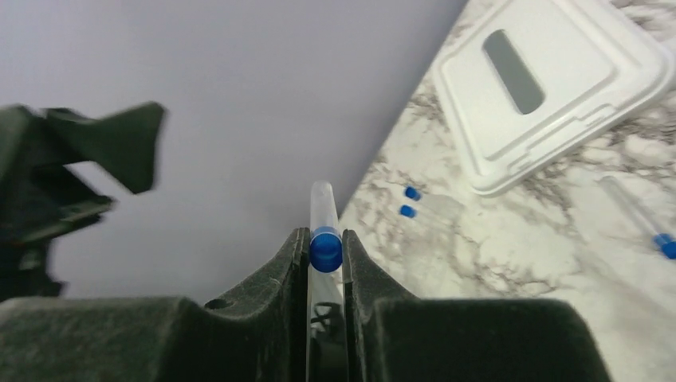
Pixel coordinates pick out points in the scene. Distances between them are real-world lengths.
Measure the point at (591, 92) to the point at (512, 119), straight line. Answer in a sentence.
That's roughly 0.081 m.
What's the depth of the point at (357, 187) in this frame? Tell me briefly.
0.723 m from the camera.
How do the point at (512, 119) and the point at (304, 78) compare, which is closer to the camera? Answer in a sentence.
The point at (512, 119) is the nearer one.
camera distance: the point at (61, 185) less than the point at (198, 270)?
yes
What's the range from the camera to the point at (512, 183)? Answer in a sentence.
The depth is 0.382 m.
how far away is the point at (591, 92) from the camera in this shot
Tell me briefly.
Approximately 0.336 m.
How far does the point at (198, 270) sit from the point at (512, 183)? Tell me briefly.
About 0.586 m, straight-line.
